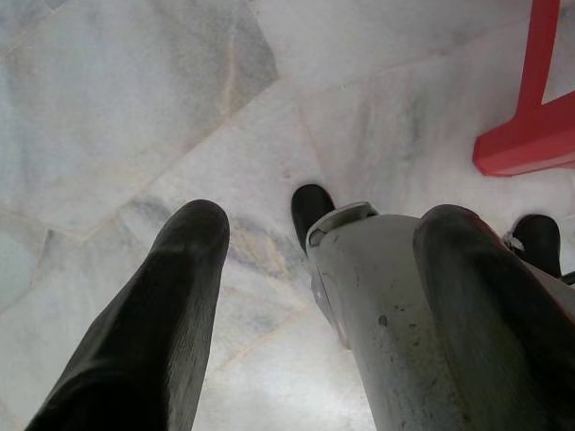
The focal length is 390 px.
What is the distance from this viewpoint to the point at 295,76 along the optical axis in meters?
0.602

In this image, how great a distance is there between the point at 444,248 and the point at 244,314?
1.887ft

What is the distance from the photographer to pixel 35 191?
0.643 meters

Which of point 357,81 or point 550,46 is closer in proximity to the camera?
point 550,46

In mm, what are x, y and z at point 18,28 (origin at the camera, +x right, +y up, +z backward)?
(-440, 305, -629)

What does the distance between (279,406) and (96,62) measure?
638mm

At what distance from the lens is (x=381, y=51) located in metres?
0.592

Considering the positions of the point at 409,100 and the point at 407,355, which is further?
the point at 409,100

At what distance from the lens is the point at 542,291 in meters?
0.067

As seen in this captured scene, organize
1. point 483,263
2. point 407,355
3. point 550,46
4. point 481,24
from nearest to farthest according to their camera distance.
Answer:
point 483,263 → point 407,355 → point 550,46 → point 481,24

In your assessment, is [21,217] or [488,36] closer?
[488,36]

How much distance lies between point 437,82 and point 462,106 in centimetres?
5.4

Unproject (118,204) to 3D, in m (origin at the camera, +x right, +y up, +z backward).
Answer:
(-0.279, 0.018, -0.634)

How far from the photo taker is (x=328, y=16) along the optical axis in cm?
59.2

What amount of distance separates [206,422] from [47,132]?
55.2 cm

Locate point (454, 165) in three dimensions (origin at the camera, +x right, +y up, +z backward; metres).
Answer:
(0.260, 0.078, -0.595)

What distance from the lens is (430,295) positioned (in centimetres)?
9.9

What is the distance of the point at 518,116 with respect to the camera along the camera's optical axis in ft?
1.589

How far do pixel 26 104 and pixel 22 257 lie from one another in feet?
0.840

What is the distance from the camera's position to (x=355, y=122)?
0.601 m

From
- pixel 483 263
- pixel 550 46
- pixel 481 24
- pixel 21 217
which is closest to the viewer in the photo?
pixel 483 263

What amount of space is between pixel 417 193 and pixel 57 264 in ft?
1.985

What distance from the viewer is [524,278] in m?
0.069
